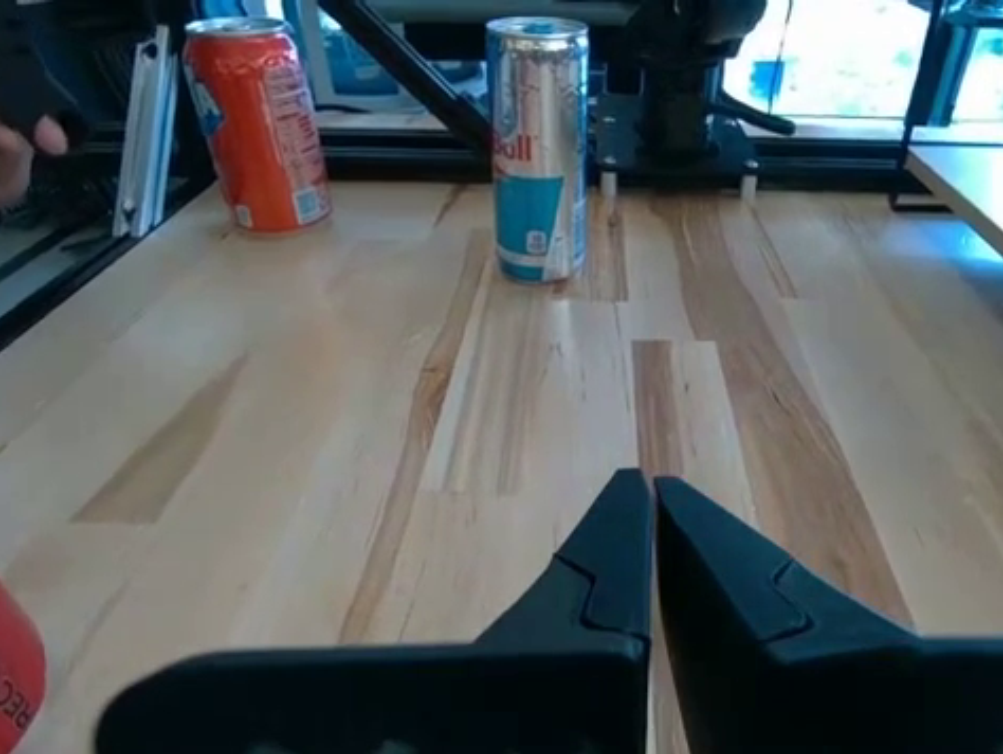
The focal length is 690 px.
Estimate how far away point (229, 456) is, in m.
0.282
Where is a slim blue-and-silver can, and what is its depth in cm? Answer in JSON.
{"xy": [536, 45], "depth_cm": 33.3}
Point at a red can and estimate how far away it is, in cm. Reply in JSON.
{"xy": [240, 56], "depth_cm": 38.4}
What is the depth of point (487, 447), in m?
0.291
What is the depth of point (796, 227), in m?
0.484
